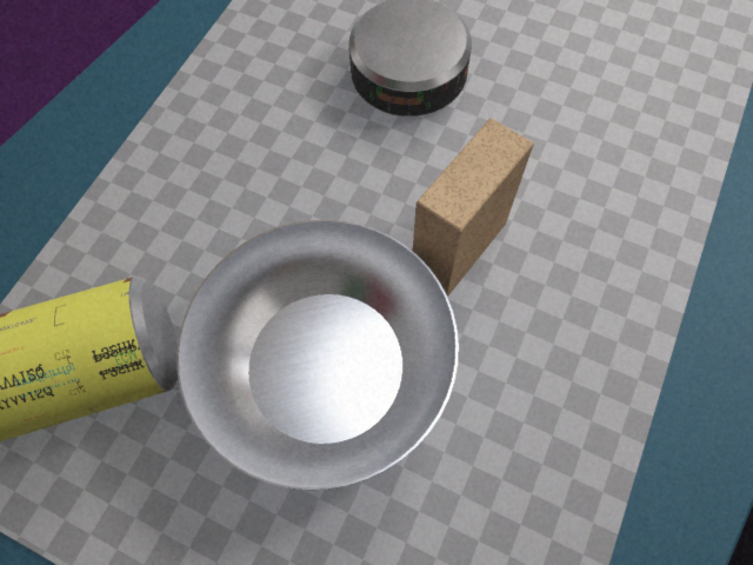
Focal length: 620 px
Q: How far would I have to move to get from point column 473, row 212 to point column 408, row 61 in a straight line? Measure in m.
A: 0.160
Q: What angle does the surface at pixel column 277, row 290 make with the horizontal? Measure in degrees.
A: 41
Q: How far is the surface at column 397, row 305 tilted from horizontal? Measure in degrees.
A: 42
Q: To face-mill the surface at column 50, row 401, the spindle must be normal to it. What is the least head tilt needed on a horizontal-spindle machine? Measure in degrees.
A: 31
